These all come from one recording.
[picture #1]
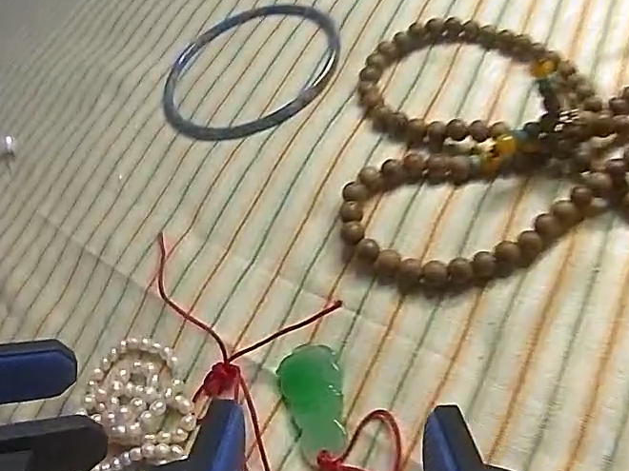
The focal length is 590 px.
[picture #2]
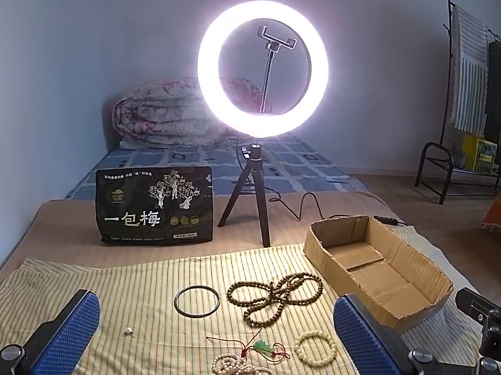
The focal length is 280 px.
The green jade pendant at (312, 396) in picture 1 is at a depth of 147mm.
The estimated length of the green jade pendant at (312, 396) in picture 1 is 28mm.
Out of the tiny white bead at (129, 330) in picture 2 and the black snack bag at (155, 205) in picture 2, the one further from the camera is the black snack bag.
